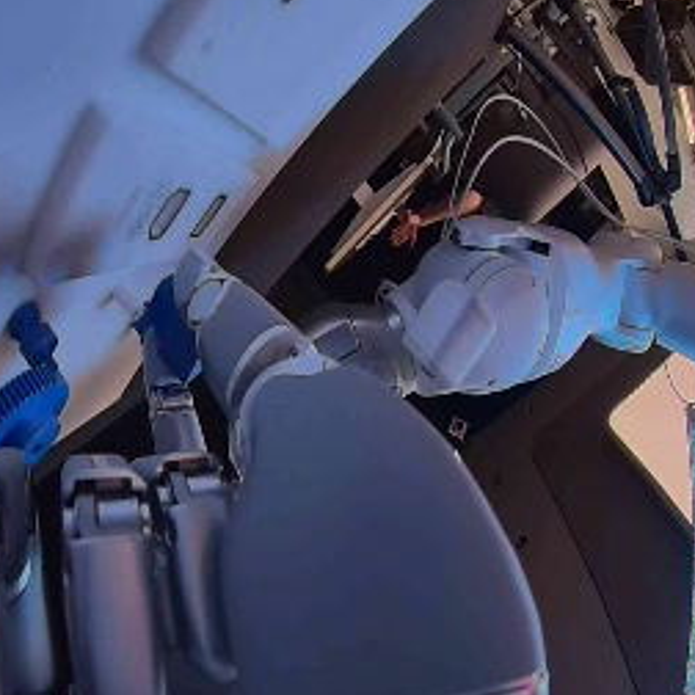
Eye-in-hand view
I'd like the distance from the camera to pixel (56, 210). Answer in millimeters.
That's 83 millimeters.
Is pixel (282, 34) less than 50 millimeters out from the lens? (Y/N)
N
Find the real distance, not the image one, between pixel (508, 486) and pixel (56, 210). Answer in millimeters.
2755 millimeters or so.
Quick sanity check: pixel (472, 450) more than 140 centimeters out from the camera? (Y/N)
Y
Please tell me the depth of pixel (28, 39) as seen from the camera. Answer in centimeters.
Maybe 4.8 centimeters.
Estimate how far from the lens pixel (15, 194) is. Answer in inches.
Somewhere near 2.7 inches.
